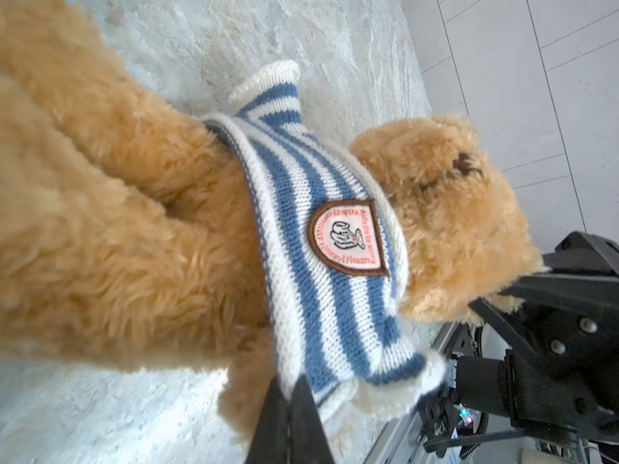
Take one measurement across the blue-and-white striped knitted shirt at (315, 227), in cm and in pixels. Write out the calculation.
Actual size ≈ 18.2 cm
Edge pixels: (264, 67), (375, 415)
Size in the image = √((375 − 264)² + (415 − 67)²) = 365 px
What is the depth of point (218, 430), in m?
0.186
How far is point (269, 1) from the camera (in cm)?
29.2
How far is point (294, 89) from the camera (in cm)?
18.2
